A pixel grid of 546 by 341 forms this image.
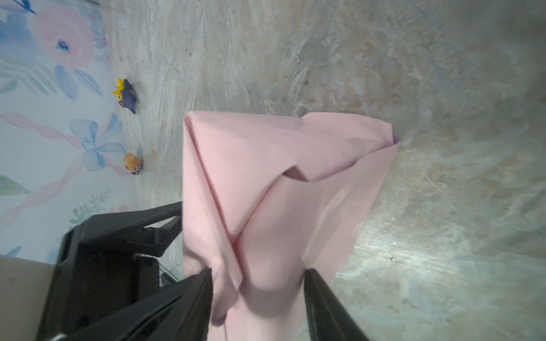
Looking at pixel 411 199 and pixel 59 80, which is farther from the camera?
pixel 59 80

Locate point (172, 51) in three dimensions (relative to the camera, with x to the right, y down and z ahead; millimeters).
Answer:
(-155, -194, 335)

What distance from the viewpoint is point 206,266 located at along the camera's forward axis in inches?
4.09

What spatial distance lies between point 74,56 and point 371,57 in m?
0.75

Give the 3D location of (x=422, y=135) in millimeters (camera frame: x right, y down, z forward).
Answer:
(122, -25, 144)

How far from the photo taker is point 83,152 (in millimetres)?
556

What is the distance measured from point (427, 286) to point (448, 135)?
114 millimetres

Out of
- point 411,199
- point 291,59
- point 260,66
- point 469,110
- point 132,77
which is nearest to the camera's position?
point 469,110

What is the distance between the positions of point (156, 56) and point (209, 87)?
17.7 centimetres

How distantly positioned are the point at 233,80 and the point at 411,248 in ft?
0.84

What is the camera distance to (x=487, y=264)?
13.4 centimetres

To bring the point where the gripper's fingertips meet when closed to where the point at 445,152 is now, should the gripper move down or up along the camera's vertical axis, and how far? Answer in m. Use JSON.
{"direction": "up", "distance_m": 0.063}

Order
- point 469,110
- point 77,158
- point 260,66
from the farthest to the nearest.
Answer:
point 77,158
point 260,66
point 469,110

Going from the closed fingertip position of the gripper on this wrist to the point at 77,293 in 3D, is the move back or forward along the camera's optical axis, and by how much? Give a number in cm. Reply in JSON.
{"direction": "forward", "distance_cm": 2.2}

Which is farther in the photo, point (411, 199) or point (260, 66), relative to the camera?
point (260, 66)

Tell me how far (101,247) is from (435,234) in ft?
0.83

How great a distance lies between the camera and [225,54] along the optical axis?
0.845 feet

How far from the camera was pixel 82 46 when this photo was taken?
548 mm

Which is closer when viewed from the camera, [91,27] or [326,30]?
[326,30]

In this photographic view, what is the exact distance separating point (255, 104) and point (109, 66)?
0.63 metres

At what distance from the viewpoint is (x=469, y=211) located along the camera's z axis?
0.14m

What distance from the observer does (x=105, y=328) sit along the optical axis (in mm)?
97

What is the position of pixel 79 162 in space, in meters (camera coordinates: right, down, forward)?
(-0.522, -0.021, 0.550)

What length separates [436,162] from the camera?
0.465ft

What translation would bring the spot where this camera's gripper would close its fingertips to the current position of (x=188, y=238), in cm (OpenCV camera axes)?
(-4.2, -1.5, 1.3)

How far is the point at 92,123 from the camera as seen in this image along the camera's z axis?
57.0 cm

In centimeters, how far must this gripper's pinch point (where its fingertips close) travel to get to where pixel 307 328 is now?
20.9
